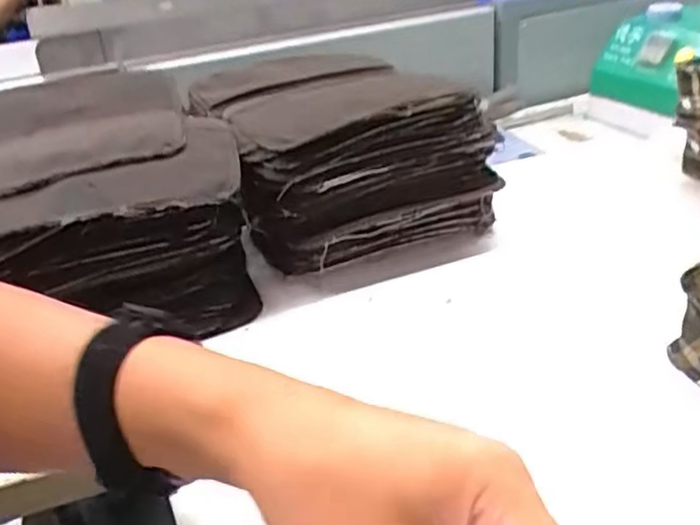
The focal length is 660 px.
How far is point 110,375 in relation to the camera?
0.247 meters

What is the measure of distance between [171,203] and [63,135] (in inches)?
6.87

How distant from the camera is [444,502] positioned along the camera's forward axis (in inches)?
7.82

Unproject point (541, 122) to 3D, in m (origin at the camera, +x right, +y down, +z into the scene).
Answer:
(0.400, -0.292, 1.389)

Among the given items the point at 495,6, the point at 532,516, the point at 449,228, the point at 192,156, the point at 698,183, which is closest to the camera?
the point at 532,516

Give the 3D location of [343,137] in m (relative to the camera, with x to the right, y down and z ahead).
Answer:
(-0.005, -0.094, 0.496)

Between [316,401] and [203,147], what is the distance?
1.060ft

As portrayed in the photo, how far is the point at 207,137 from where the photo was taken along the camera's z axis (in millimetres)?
514

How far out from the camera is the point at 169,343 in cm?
25.6

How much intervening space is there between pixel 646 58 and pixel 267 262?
96.5 centimetres

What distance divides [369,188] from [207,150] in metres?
0.128

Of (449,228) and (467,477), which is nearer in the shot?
(467,477)

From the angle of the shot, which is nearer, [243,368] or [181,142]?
[243,368]

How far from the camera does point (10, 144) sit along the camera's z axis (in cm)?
54.9

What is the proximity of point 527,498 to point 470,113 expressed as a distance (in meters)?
0.411

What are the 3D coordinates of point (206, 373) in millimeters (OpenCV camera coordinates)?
(-53, 41, 244)

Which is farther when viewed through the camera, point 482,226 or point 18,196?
point 482,226

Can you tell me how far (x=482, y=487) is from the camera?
7.97 inches

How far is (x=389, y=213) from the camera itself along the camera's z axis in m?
0.532

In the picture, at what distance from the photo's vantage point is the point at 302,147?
1.665 feet

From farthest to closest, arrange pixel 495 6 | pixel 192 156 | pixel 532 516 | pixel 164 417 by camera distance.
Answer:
pixel 495 6, pixel 192 156, pixel 164 417, pixel 532 516

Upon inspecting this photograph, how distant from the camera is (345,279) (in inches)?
21.21

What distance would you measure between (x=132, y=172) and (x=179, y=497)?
22.4cm
